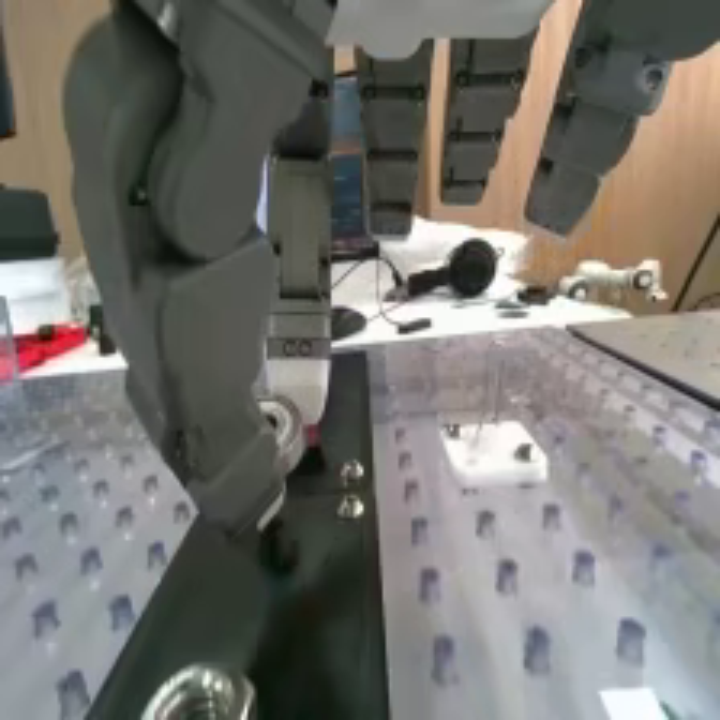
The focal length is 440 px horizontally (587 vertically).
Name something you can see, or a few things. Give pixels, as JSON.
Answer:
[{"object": "bearing", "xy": [290, 422]}]

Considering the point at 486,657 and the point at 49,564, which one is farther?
the point at 49,564

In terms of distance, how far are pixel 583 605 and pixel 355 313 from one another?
2.173ft

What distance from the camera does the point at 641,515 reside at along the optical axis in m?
0.156

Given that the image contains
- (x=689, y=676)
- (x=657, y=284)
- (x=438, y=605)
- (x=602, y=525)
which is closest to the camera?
(x=689, y=676)

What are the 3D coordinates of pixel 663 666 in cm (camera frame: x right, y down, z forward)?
(7.2, 5.6, 10.5)

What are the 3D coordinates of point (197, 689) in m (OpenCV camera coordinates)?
(-0.031, 0.046, 0.080)

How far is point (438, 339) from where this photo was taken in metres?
0.406

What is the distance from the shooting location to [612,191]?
249.6cm

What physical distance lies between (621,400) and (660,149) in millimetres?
2874

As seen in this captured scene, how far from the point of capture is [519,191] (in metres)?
2.444

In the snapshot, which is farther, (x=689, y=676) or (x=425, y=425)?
(x=425, y=425)

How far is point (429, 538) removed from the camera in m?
0.156

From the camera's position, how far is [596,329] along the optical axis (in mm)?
387

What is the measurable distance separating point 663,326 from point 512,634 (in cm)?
34.8

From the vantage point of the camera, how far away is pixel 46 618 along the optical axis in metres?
0.137

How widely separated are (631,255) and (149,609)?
9.752 ft

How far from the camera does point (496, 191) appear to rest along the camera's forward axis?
243.3cm
